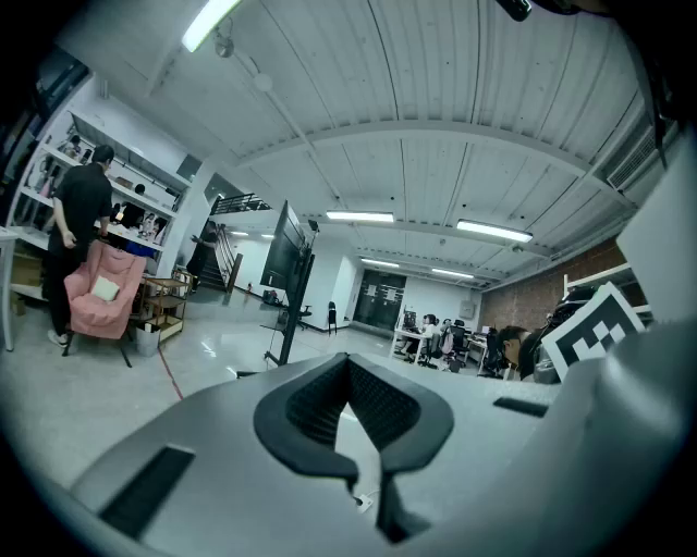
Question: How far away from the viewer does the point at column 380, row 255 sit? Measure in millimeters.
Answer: It's roughly 5360 mm from the lens.

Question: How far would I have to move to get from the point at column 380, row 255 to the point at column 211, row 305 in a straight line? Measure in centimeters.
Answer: Straight line: 475.4 cm.

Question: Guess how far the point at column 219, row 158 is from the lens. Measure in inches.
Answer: Roughly 75.9 in from the viewpoint.

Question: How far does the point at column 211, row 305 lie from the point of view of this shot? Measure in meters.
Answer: About 2.524 m from the camera.

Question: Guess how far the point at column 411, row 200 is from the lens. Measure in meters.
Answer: It's roughly 2.524 m from the lens.

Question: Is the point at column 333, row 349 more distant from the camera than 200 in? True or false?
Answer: false

